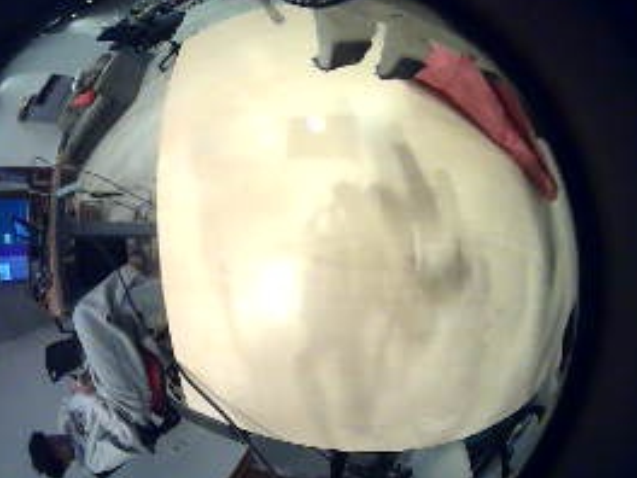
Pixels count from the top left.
How far is the spot at (370,409) to the spot at (297,242), in millimetres? 190
i need the depth for the spot at (370,409)
Answer in millimetres. 142
Compute the depth of the spot at (384,187) in camera coordinates. Answer in millimetres. 159
Please tell me the depth of the spot at (211,150) as seen from the camera. Answer in millimetres. 178
At what distance from the camera does the spot at (297,242) appear, in millimetres? 162
Say the depth of the spot at (307,220). Answer in millimetres. 162
